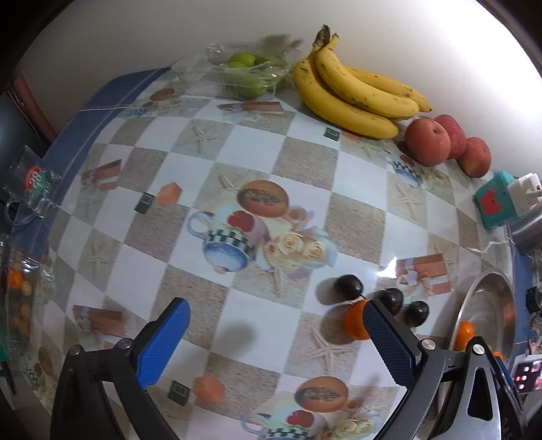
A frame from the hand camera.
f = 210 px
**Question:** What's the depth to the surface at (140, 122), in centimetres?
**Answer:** 23.2 cm

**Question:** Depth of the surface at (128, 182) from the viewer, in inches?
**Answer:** 8.0 in

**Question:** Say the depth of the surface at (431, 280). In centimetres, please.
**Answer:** 18.3 cm

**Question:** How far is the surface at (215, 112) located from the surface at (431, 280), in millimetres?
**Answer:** 345 mm

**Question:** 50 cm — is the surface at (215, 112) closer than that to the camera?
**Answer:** Yes

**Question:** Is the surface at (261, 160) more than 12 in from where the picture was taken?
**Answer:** No

